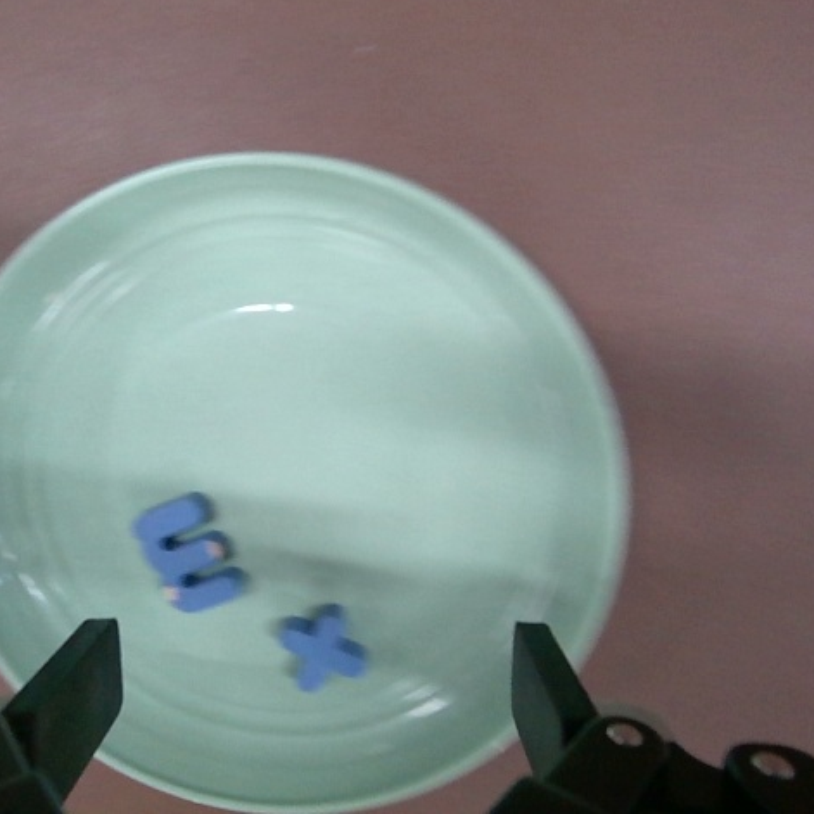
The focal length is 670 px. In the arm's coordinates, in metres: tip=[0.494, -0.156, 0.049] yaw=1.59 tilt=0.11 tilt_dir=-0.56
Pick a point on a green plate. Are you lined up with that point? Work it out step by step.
Green plate: pixel (317, 329)
Where the gripper would land: (336, 569)
Offset right in the image ≈ -0.004 m
Offset up in the image ≈ 0.078 m
Image right, in the arm's axes = (cos(yaw), sin(yaw)) = (cos(1.59), sin(1.59)) = (-0.019, 1.000)
Image up, in the arm's axes = (-sin(yaw), cos(yaw)) = (-1.000, -0.019)
Move = offset right * image right + offset up * image up = -0.004 * (-0.019, 1.000) + 0.078 * (-1.000, -0.019) = (-0.078, -0.005) m
New position = tip + move = (0.494, -0.156) + (-0.078, -0.005) = (0.416, -0.161) m
Distance to move = sqrt((-0.078)^2 + (-0.005)^2) = 0.078 m
Lined up (within 0.02 m)? 0.078 >= 0.02, so no
